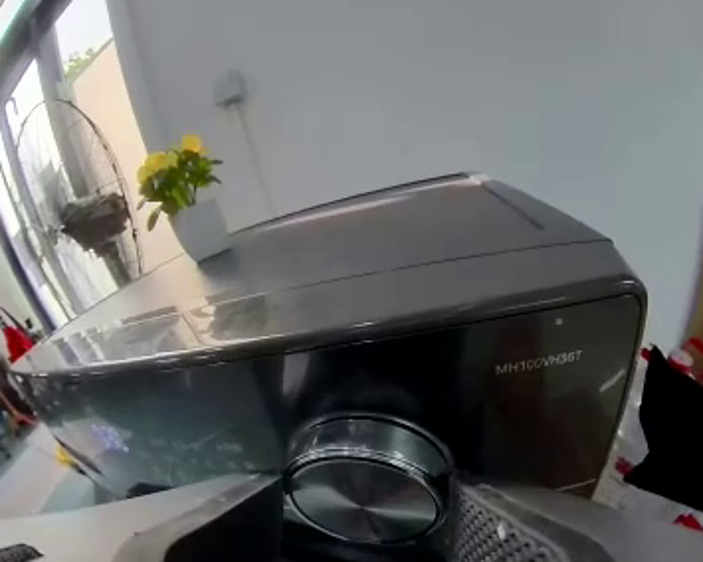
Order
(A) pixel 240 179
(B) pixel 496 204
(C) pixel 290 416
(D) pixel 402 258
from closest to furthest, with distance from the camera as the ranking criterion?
(C) pixel 290 416 → (D) pixel 402 258 → (B) pixel 496 204 → (A) pixel 240 179

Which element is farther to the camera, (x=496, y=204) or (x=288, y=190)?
(x=288, y=190)

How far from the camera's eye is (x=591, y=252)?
90 mm

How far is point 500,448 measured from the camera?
0.300 ft

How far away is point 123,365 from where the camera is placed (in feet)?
0.393

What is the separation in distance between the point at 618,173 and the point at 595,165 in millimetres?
76

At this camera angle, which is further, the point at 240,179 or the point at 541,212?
the point at 240,179

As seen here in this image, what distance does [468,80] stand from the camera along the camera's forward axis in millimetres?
651

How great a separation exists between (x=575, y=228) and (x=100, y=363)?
24.5cm

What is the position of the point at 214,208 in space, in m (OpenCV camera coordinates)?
(-0.170, -0.094, 0.359)

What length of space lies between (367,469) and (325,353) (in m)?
0.040

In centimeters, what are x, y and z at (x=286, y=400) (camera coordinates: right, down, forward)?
(-2.4, 4.3, 10.1)

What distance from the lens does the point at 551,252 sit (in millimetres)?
114

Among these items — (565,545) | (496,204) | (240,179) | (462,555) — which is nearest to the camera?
(565,545)

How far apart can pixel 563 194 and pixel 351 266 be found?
2.685ft

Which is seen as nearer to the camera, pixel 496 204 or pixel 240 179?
pixel 496 204

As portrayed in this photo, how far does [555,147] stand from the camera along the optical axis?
2.145 ft

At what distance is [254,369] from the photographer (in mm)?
99

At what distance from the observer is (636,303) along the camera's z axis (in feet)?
0.225

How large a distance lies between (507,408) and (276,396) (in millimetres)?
81

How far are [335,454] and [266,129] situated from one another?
916mm

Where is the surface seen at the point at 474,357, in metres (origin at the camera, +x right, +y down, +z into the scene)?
(0.037, 0.022, 0.083)

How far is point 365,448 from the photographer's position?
0.084 metres
